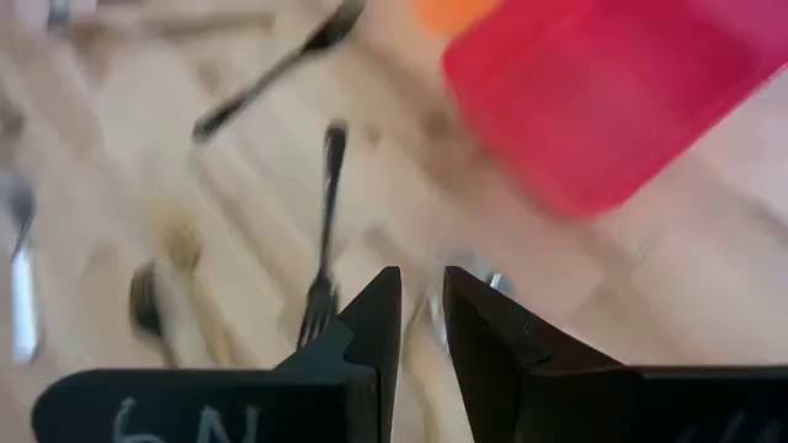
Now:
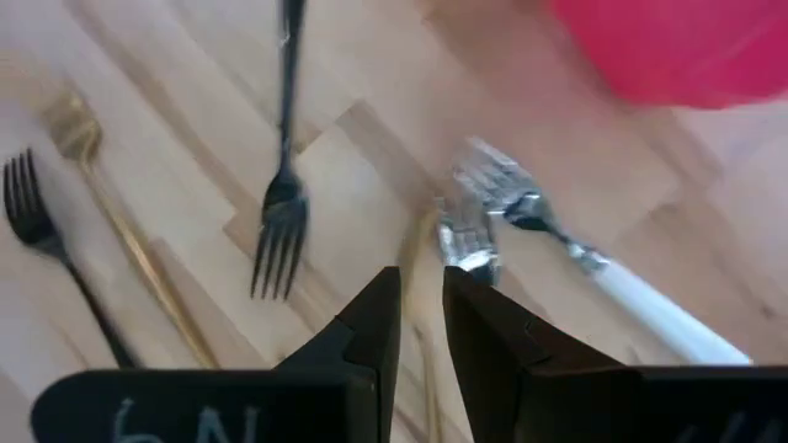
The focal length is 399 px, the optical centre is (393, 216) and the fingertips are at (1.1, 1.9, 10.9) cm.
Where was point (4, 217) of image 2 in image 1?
[125, 309]
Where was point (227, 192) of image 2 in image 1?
[283, 289]
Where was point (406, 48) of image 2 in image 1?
[408, 188]
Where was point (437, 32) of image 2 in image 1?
[428, 177]
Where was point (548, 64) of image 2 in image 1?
[503, 195]
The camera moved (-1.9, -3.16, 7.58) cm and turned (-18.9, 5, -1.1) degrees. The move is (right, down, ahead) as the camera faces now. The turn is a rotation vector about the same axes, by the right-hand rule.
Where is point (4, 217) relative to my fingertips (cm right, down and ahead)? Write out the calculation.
In image 1: (125, 309)
Lens distortion: small
Corrected for the turn = (125, 309) rotated by (18.9, -5, 1.1) degrees = (77, 171)
Shift in x = 77 - 4 = 73 px
Pixels from centre = 77 - 393 = -316 px
Depth = (focal length * move right - pixels from centre * move ahead) / shift = (399 * (-1.9) - (-316) * 7.58) / 73 = (-758.1 - (-2395.28)) / 73 = 1637.18 / 73 = 22.4 cm
Right of the camera ≈ -22.2 cm
Down from the camera ≈ 0.1 cm
Offset = (right, down, depth) - fingertips = (-22.2, 0.1, 22.4) - (1.1, 1.9, 10.9) = (-23.3, -1.8, 11.5) cm
Would the fingertips close on that exact spot? no
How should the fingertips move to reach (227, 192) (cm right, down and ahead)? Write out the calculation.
In image 1: (283, 289)
Lens distortion: small
Corrected for the turn = (283, 289) rotated by (18.9, -5, 1.1) degrees = (245, 154)
Shift in y = 154 - 192 = -38 px
Pixels from centre = 154 - 216 = -62 px
Depth = (focal length * move down - pixels from centre * move ahead) / shift = (399 * (-3.16) - (-62) * 7.58) / (-38) = (-1260.84 - (-469.96)) / (-38) = -790.88 / (-38) = 20.8 cm
Right of the camera = (x - centre x) * depth / focal length = (227 - 393) * 20.8 / 399 = -8.7 cm
Down from the camera = (y - centre y) * depth / focal length = (192 - 216) * 20.8 / 399 = -1.3 cm
Offset = (right, down, depth) - fingertips = (-8.7, -1.3, 20.8) - (1.1, 1.9, 10.9) = (-9.8, -3.2, 9.9) cm
Would the fingertips close on that exact spot? no
